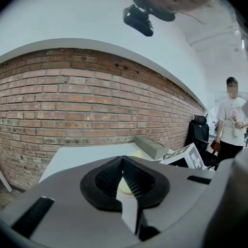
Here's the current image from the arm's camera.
[request] Depth reading at the surface at (185, 134)? Roughly is fine.
[reply] 45 inches
[request] Find the real distance, not the image one, between the surface at (81, 155) and the surface at (111, 86). Roughly is fine.
[reply] 19 inches
[request] What's the depth of the surface at (160, 62) in this frame? Roughly is fine.
[reply] 18 inches
